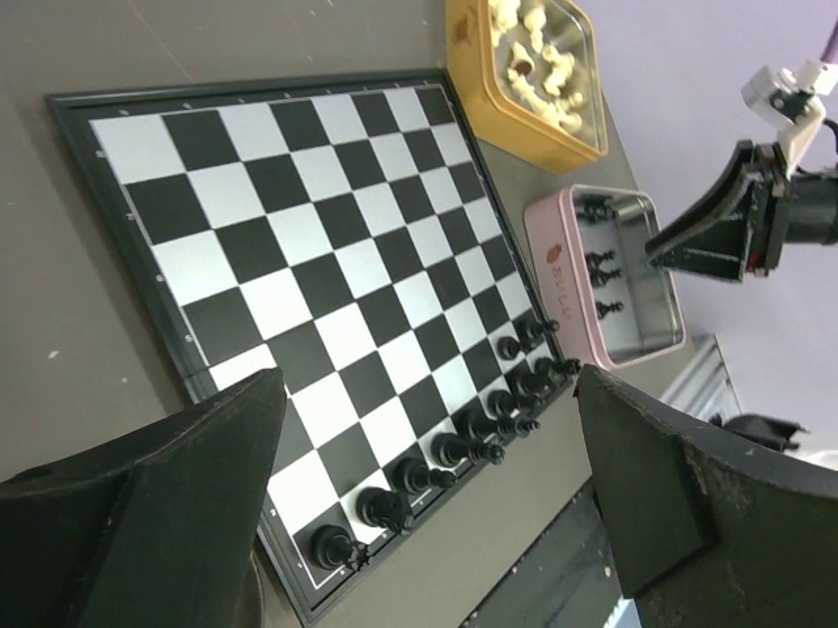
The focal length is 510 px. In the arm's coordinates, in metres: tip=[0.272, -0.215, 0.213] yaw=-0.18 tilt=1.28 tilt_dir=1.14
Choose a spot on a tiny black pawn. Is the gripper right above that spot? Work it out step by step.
Tiny black pawn: pixel (333, 550)
Where the gripper would land: (228, 428)
Error right in the image ≈ 0.066 m
Error up in the image ≈ -0.065 m
Image right, in the arm's axes = (cos(yaw), sin(yaw)) = (cos(-0.18), sin(-0.18)) = (0.984, -0.179)
Image up, in the arm's axes = (-sin(yaw), cos(yaw)) = (0.179, 0.984)
Move = error right × image right + error up × image up = 0.066 × (0.984, -0.179) + (-0.065) × (0.179, 0.984) = (0.053, -0.076) m
Goal = tip + move = (0.272, -0.215) + (0.053, -0.076) = (0.325, -0.291) m
Length of the move = √(0.053² + (-0.076)²) = 0.093 m
Lined up (within 0.02 m)? 0.093 ≥ 0.02, so no
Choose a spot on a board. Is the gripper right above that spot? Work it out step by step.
Board: pixel (309, 228)
Where the gripper would land: (228, 428)
Error right in the image ≈ 0.035 m
Error up in the image ≈ 0.131 m
Image right, in the arm's axes = (cos(yaw), sin(yaw)) = (cos(-0.18), sin(-0.18)) = (0.984, -0.179)
Image up, in the arm's axes = (-sin(yaw), cos(yaw)) = (0.179, 0.984)
Move = error right × image right + error up × image up = 0.035 × (0.984, -0.179) + 0.131 × (0.179, 0.984) = (0.058, 0.123) m
Goal = tip + move = (0.272, -0.215) + (0.058, 0.123) = (0.330, -0.092) m
Length of the move = √(0.058² + 0.123²) = 0.136 m
Lined up (within 0.02 m)? 0.136 ≥ 0.02, so no
